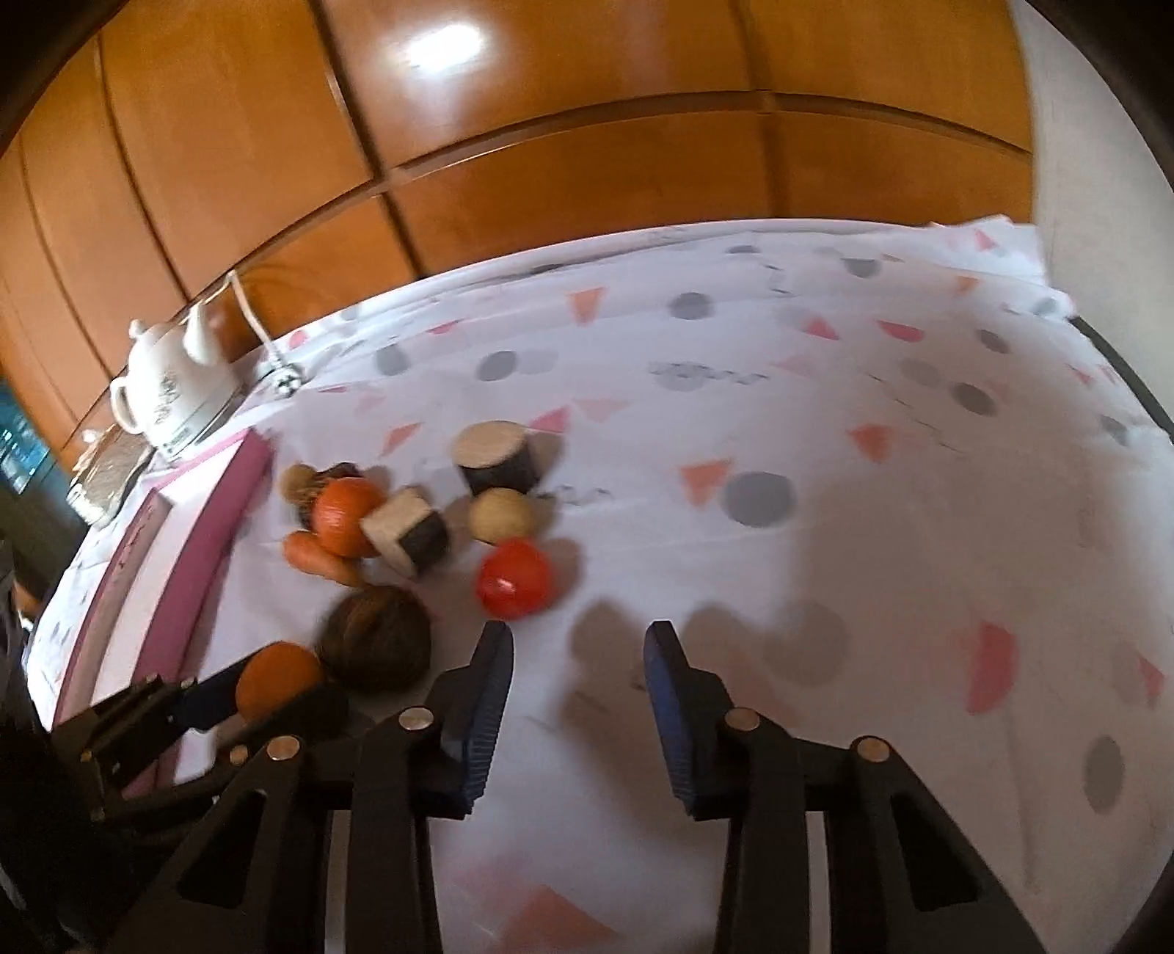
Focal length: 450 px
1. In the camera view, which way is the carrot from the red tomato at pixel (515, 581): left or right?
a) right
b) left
b) left
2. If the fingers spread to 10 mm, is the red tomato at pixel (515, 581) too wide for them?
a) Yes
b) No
a) Yes
